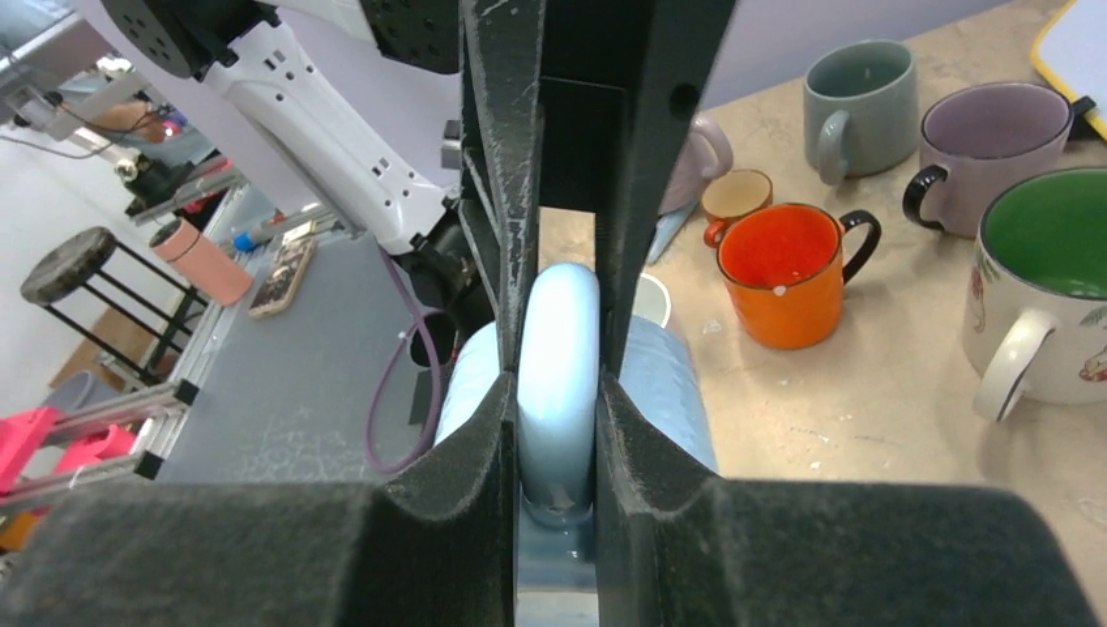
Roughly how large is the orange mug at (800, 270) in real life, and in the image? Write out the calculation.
True size ~ 12.6 cm
Opposite edges: (731, 299), (878, 239)
Size in pixels = sqrt((878 - 731)**2 + (299 - 239)**2) = 159 px
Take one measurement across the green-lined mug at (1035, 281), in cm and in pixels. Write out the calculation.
True size ~ 13.8 cm
Opposite edges: (1035, 178), (1035, 399)
Size in pixels = 399 - 178 = 221 px
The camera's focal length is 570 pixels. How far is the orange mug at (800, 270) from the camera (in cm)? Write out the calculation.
Distance from the camera = focal length * true size / size in pixels = 570 * 12.6 / 159 = 45.2 cm
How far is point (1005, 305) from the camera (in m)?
0.324
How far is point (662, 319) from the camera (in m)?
0.420
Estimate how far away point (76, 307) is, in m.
2.484
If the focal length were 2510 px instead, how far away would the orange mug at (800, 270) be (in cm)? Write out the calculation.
Distance from the camera = focal length * true size / size in pixels = 2510 * 12.6 / 159 = 198.9 cm
